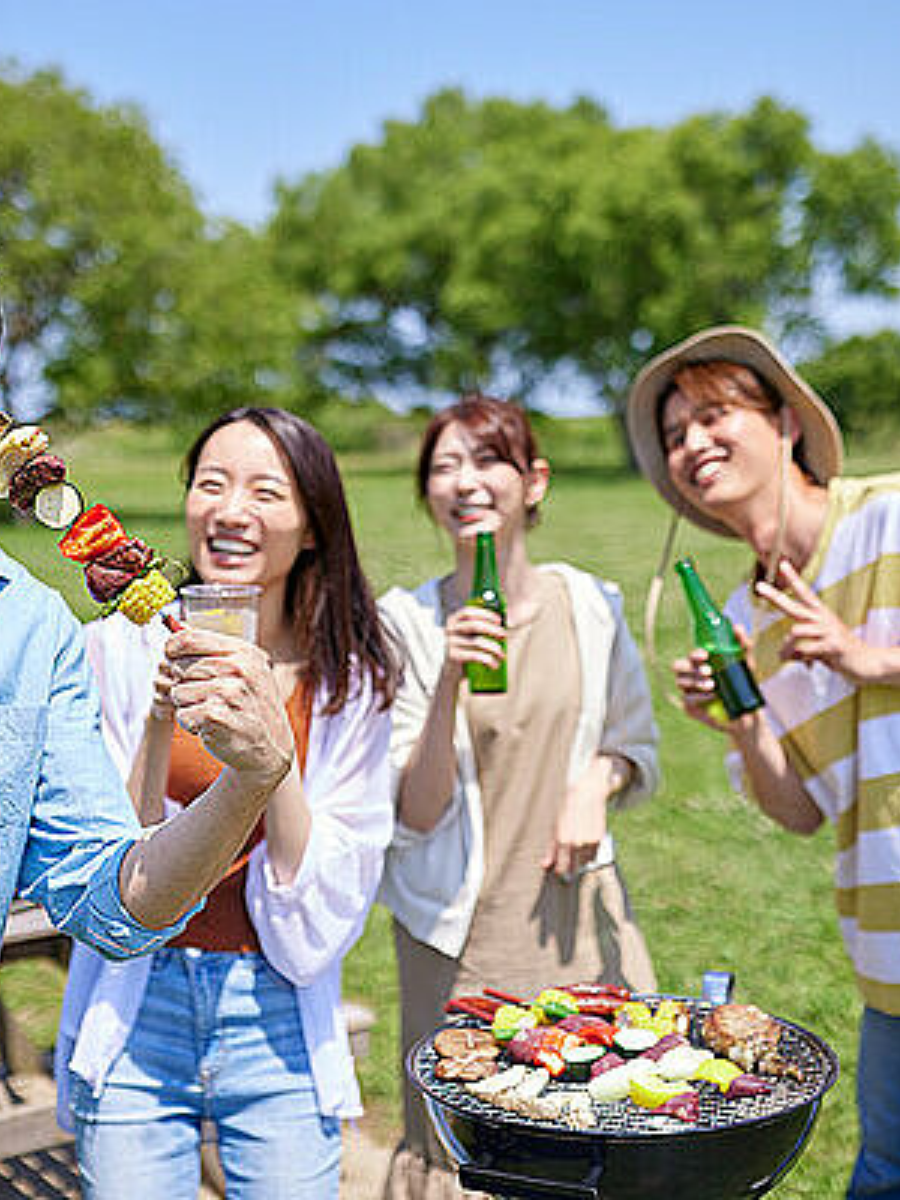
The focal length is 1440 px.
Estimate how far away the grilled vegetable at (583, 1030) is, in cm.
304.2
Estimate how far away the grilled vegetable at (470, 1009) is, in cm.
326.0
